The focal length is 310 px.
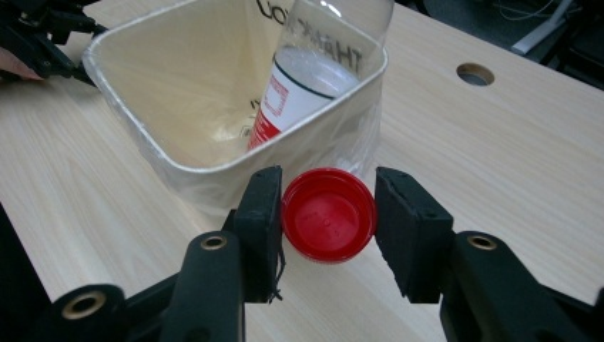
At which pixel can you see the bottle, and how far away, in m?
(314,67), 0.185 m

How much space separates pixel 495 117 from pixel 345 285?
27.5 centimetres

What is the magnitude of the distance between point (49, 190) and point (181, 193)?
0.780ft

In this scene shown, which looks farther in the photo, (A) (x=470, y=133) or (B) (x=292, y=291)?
(A) (x=470, y=133)

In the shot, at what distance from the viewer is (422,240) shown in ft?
0.24

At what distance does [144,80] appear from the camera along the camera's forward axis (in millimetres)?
242

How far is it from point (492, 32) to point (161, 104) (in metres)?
1.80

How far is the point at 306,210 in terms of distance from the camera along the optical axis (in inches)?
3.85

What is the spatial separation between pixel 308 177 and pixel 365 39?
119mm

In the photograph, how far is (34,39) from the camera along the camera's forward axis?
1.104 feet

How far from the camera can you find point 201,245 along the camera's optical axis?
0.220 ft

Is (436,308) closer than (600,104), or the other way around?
(436,308)

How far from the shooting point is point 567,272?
26.3cm

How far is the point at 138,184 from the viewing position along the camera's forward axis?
313 mm

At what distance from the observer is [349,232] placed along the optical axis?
9.4cm

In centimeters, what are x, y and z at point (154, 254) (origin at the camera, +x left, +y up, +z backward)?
(13.0, -7.4, -27.2)

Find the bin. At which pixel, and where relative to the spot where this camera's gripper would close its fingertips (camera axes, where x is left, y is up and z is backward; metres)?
[214, 153], offset (0.101, 0.025, -0.215)

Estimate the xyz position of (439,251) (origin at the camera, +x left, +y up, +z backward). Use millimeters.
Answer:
(-33, -19, -74)

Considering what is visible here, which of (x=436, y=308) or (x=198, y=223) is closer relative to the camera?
(x=436, y=308)
